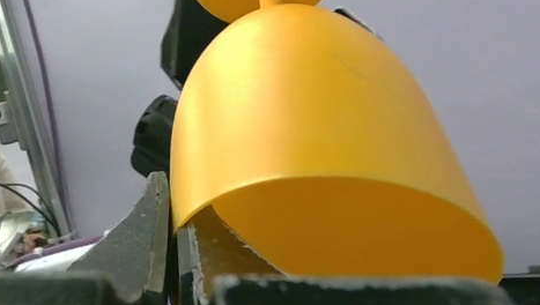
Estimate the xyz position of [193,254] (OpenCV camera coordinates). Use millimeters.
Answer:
(-13, 18, 86)

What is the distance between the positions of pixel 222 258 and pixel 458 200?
5.4cm

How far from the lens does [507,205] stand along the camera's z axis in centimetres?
74.8

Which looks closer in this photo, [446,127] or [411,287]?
[411,287]

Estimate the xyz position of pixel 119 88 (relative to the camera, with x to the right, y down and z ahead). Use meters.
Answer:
(-0.236, -0.100, 0.755)

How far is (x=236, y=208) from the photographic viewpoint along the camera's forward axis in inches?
4.48

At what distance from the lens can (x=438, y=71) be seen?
0.729 m

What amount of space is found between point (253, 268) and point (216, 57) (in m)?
0.078

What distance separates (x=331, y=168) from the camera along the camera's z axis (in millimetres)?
104

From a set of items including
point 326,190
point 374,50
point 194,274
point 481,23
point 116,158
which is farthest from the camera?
point 116,158

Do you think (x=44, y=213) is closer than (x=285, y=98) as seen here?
No

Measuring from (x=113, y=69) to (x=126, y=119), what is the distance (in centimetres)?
8.1

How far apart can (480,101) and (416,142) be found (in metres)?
0.666

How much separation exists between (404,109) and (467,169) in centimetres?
66.5

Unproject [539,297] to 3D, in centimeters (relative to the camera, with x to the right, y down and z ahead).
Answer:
(30.2, 16.5, 64.4)

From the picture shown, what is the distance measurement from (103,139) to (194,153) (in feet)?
2.267

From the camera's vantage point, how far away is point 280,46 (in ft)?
0.453

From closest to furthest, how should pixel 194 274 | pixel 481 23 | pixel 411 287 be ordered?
pixel 411 287
pixel 194 274
pixel 481 23

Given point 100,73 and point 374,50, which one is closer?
point 374,50

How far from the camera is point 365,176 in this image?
10.4 centimetres

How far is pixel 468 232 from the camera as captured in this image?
0.118 m

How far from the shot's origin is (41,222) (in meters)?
0.754

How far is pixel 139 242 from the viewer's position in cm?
9.0
